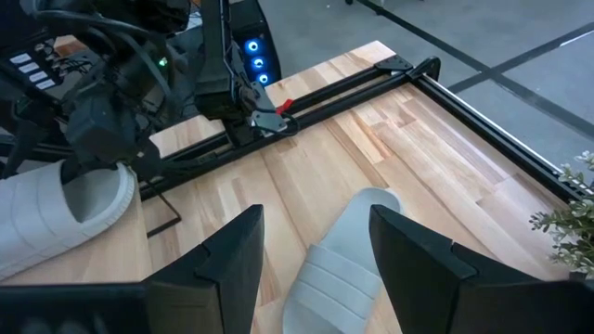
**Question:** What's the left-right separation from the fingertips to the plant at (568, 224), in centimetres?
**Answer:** 25.4 cm to the right

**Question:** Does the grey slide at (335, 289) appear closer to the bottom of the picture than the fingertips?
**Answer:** Yes

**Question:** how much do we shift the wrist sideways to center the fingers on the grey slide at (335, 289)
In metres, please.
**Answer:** 0.036 m to the right

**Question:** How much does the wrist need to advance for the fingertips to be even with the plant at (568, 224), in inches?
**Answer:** Roughly 6.1 in

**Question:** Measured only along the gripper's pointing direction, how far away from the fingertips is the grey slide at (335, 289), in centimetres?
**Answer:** Roughly 18.2 cm

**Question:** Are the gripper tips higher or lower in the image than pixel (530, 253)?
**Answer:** Higher

